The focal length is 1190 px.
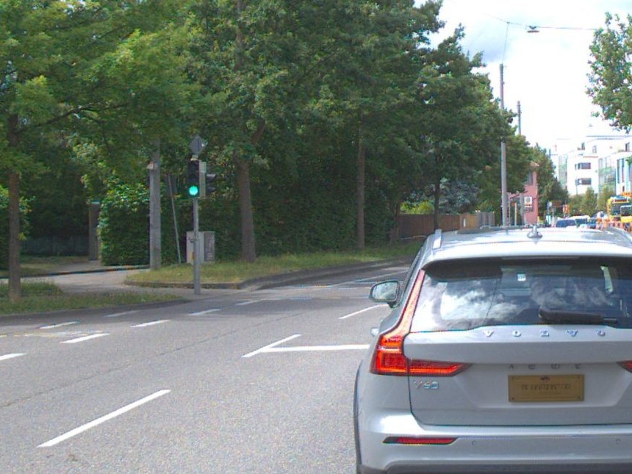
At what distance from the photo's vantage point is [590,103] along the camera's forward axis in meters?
41.5

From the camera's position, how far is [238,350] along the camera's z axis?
16111 millimetres

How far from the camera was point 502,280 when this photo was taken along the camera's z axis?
20.2 ft

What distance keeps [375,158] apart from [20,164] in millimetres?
30312

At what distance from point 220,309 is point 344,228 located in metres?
32.5

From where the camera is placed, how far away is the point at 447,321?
17.6 ft

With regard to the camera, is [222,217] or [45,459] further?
[222,217]

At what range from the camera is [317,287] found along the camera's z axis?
33.5m

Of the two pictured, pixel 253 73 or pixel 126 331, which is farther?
pixel 253 73

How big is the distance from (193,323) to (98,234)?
99.1ft

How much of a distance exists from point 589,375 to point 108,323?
18.0 m

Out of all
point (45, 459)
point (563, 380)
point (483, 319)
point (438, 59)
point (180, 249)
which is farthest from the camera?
point (438, 59)

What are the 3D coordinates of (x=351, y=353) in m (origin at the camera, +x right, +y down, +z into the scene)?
(0.45, 1.37, 14.79)

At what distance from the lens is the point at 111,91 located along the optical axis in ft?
84.7

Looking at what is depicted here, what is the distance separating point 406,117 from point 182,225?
1377cm

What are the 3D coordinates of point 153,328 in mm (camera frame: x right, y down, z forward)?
(-2765, 1484, 20876)

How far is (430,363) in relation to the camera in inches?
213

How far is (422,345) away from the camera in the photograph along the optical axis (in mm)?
5374

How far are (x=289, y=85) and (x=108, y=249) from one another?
13.2 meters

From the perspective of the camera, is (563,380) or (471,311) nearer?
(563,380)

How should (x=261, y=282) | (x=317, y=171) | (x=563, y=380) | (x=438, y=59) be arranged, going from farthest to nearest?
(x=317, y=171)
(x=438, y=59)
(x=261, y=282)
(x=563, y=380)

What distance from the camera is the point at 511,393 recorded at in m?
5.26

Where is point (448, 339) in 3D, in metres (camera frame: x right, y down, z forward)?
(0.60, 0.44, 5.34)
